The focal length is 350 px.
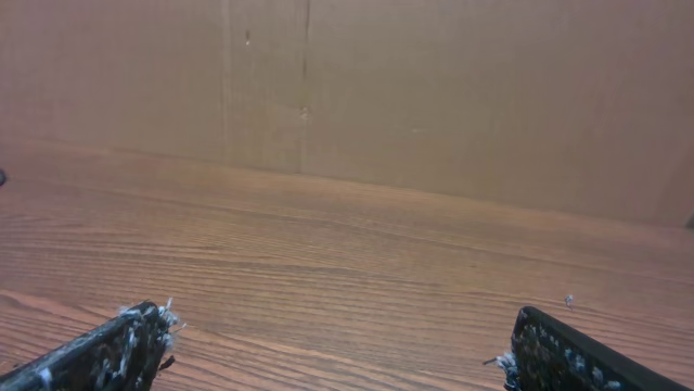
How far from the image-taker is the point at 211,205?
0.52 meters

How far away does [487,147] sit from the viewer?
22.98 inches

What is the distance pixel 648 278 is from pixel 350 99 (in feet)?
1.58

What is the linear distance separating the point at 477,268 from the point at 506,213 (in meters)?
0.19

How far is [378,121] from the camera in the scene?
596mm

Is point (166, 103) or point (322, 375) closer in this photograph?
point (322, 375)

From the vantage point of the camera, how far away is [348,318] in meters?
0.34

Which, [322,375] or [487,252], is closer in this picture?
[322,375]

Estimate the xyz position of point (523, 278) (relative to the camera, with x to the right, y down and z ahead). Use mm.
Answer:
(215, 102, 420)

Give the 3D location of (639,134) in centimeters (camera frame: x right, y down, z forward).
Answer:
(45.8, -9.3, 54.1)

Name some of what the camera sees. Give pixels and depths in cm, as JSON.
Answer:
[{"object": "cardboard wall", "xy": [435, 98], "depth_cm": 56.7}]

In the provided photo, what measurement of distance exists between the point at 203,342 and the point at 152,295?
0.09 metres

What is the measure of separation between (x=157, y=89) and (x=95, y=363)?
675 mm

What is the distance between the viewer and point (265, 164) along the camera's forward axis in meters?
0.66

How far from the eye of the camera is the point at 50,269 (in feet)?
1.20

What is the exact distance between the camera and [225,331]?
314 mm

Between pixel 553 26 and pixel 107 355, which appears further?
pixel 553 26

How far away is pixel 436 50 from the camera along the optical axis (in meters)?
0.54
